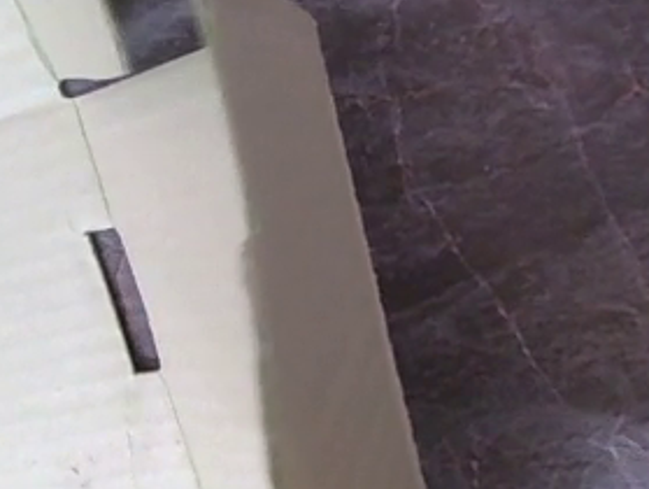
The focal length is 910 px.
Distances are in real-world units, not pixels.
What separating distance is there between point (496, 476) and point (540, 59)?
53 millimetres

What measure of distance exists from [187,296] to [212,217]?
1.2cm

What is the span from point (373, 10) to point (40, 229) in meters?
0.06

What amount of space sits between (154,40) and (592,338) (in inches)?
2.55

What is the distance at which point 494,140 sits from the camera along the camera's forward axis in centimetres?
10.4

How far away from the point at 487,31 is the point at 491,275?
29mm

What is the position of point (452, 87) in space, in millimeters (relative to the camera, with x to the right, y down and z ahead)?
(15, -18, 104)

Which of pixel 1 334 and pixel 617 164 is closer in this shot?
pixel 617 164

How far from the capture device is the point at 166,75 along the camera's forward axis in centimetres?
11.6

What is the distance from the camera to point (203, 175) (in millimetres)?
118

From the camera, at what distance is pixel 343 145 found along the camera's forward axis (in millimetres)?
110

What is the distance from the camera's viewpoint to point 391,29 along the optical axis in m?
0.10

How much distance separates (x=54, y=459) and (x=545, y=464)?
0.07m

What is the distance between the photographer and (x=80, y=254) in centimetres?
12.7

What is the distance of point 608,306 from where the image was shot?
0.342 feet

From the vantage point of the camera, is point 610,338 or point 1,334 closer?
point 610,338

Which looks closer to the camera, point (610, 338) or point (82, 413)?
point (610, 338)

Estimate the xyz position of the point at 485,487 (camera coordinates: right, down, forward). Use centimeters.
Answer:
(2.1, 3.1, 11.6)

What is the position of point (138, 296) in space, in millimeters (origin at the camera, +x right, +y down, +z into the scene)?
(-25, 7, 126)

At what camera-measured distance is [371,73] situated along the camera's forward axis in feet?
0.35

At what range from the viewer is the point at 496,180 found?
4.13 inches
